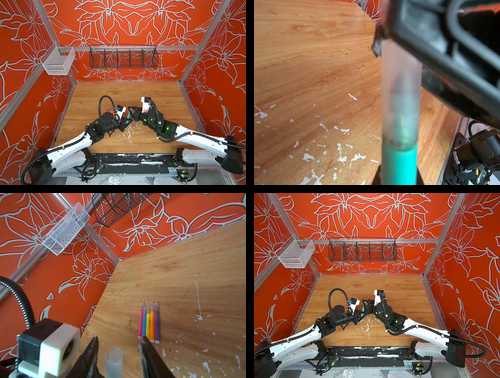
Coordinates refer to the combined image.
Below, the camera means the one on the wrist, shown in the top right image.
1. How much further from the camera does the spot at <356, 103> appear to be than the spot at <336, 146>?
About 8.1 centimetres
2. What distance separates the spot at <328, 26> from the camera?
About 50.9 centimetres
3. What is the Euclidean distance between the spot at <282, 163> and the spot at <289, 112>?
About 8.9 centimetres
